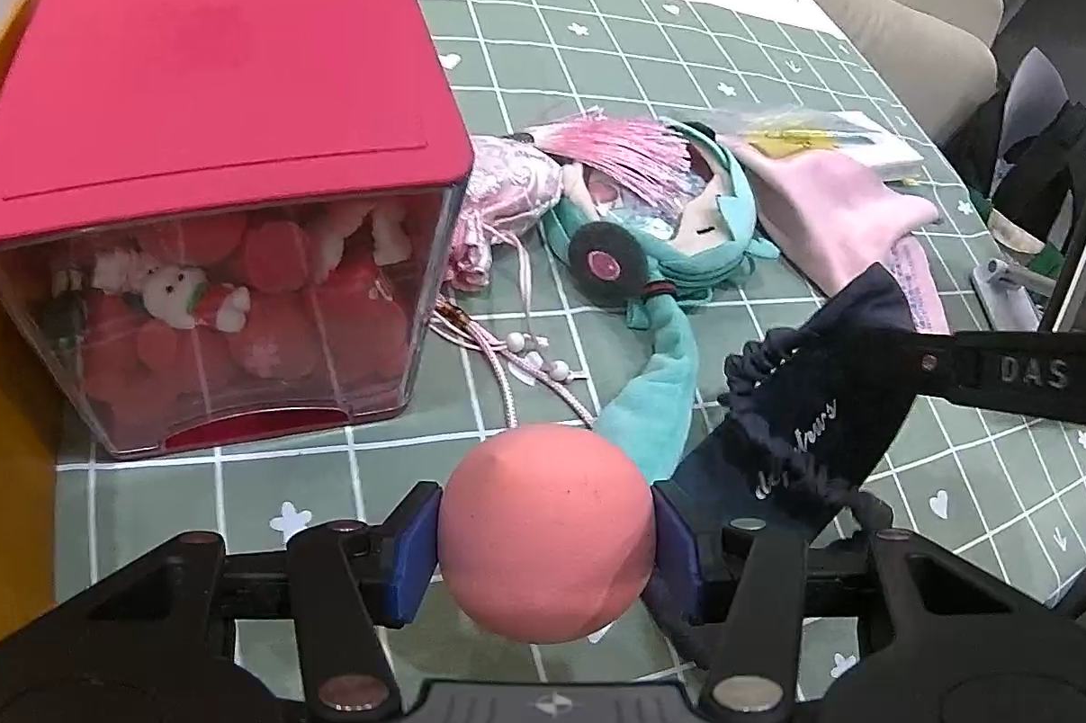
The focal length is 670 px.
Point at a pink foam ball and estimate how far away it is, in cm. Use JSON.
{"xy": [547, 514], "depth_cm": 11.5}
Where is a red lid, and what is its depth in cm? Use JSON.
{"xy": [232, 75], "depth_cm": 13.6}
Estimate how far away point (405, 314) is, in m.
0.183
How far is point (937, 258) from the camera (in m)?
0.385
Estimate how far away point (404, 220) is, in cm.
14.9
